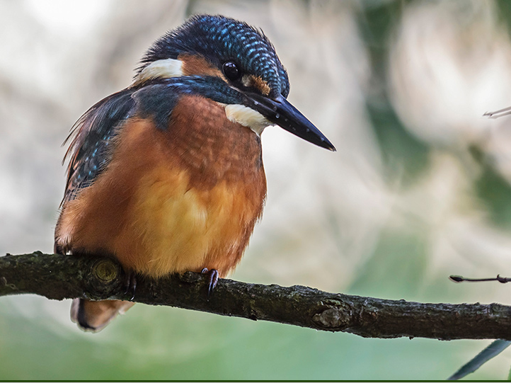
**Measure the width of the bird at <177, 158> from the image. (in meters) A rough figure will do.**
0.07 meters

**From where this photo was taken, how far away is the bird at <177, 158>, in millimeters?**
298 millimeters

